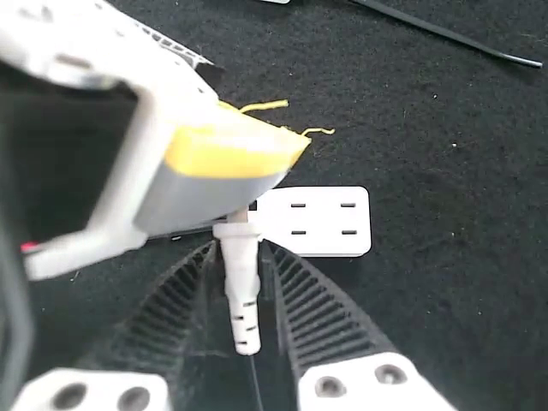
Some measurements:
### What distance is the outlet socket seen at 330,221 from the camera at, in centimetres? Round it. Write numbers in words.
Seventeen centimetres

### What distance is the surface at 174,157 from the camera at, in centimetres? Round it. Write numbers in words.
Eight centimetres

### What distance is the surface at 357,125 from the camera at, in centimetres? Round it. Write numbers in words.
Twenty centimetres

